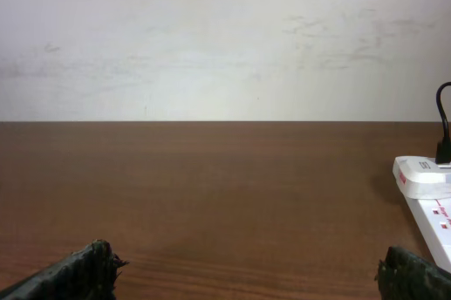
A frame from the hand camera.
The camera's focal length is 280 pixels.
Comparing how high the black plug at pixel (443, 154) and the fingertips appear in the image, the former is higher.
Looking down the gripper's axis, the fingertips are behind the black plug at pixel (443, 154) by 231 mm.
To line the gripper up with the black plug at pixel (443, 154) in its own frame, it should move 227 mm right and 68 mm down.
